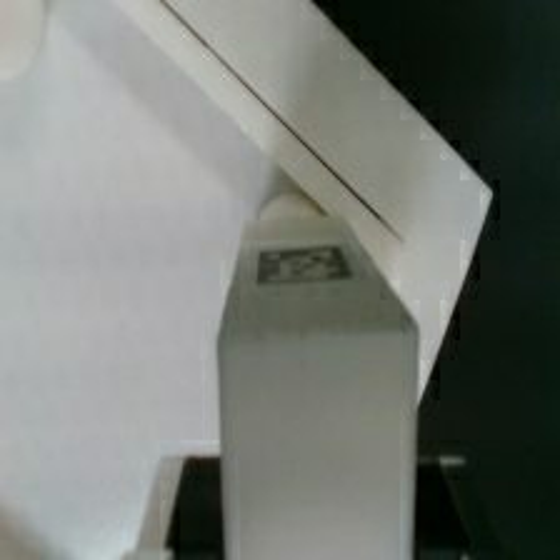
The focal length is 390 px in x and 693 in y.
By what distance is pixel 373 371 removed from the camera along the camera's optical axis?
6.2cm

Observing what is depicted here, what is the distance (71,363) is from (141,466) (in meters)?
0.034

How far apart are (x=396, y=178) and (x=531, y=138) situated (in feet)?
0.214

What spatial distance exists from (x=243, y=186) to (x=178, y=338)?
0.136 ft

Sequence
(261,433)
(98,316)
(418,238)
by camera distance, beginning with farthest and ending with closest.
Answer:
1. (98,316)
2. (418,238)
3. (261,433)

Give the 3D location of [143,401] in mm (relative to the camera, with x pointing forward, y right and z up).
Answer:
(153, -54, -27)

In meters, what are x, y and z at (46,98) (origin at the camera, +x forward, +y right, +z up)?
(0.137, -0.082, 0.034)

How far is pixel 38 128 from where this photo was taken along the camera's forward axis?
0.138 metres

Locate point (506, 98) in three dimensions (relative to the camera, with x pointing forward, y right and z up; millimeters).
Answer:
(146, 82, 37)

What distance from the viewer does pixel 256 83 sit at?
116 mm

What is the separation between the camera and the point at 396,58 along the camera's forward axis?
0.142 m

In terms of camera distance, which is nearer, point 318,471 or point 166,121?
point 318,471

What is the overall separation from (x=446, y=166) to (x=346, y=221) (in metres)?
0.032

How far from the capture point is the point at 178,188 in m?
0.143

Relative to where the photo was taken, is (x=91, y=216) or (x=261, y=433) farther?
(x=91, y=216)

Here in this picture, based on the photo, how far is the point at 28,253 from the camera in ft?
0.473

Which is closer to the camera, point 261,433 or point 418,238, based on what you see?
point 261,433

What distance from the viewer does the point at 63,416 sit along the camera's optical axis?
0.153m

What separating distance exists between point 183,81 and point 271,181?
1.43 inches

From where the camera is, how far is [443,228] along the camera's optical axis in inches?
4.89

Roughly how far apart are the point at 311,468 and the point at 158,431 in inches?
4.24

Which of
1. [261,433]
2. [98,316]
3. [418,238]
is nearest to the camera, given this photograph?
[261,433]

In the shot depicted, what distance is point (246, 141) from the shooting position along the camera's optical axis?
0.142 metres
